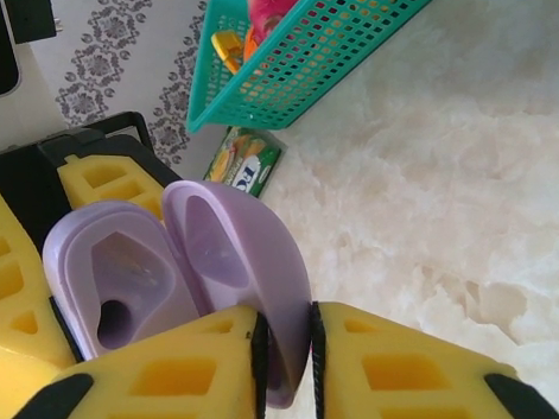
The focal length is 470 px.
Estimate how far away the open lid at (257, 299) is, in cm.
8.7
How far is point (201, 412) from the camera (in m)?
0.055
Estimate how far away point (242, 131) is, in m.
0.604
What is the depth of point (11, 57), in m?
0.135
